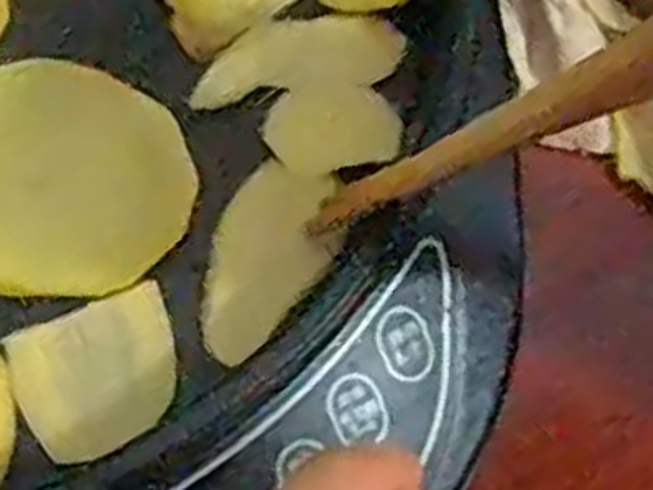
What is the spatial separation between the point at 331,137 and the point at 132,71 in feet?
0.18

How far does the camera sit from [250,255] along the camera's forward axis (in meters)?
0.28

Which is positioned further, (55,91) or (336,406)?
(55,91)

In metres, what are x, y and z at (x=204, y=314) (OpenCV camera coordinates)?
(-0.029, 0.017, 0.279)

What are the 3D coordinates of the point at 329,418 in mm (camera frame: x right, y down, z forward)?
(1, 38, 261)

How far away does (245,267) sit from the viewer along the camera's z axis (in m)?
0.28

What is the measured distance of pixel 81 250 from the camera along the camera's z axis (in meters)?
0.28

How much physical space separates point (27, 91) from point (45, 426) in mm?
85

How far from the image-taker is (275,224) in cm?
28.6

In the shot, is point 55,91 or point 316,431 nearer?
point 316,431

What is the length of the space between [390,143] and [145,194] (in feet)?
0.21

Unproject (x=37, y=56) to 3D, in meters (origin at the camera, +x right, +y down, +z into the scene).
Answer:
(-0.074, -0.048, 0.296)

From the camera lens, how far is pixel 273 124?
11.68 inches

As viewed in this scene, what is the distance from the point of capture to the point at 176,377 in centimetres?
27.5

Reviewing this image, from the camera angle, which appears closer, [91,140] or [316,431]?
[316,431]

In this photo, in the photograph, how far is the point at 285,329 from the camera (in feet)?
0.91

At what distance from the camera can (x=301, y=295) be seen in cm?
28.0

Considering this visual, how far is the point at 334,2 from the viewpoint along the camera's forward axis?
309 millimetres

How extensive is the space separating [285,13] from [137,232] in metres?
0.07
